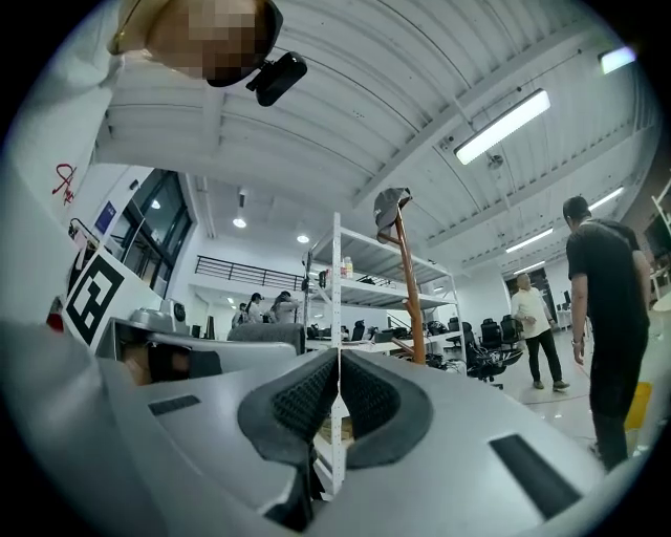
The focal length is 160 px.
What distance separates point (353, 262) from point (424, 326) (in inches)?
38.34

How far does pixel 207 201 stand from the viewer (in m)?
3.903

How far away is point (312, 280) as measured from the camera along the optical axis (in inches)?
53.65

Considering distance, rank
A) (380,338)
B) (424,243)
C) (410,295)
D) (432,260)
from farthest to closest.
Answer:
(432,260), (424,243), (380,338), (410,295)

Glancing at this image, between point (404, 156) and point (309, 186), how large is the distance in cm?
119.7

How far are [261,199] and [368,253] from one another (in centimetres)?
388.9

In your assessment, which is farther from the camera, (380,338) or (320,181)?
(320,181)

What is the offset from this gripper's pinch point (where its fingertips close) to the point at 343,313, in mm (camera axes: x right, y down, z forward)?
(126, 1138, 4127)

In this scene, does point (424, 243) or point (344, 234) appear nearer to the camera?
point (344, 234)

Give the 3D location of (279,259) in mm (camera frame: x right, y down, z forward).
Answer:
(-2343, -388, 6007)

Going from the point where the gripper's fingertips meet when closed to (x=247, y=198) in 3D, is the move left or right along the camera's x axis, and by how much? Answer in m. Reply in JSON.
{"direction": "left", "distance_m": 2.569}

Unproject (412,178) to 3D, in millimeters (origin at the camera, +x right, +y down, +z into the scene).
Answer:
(948, -1170, 1779)

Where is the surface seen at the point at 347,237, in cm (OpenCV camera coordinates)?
(6.8, -25.3, 124.1)

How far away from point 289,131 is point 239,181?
0.844m

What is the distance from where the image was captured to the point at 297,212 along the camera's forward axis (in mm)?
4228

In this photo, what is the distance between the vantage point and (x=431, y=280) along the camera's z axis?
7.518ft

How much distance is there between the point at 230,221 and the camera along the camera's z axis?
4842 mm

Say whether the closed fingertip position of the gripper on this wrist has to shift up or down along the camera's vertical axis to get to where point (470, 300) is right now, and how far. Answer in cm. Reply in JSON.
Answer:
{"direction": "down", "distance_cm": 99.9}

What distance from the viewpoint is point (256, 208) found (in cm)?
425.0

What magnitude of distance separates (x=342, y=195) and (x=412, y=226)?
4.655 feet

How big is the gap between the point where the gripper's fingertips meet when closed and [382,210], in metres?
0.594

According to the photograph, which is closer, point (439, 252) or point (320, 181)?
point (320, 181)

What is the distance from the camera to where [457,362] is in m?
1.514

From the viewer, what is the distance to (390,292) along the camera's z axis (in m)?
1.206

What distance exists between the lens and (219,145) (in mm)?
1248

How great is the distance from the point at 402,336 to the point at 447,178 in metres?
2.051

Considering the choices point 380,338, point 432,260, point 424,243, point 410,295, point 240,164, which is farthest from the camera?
point 432,260
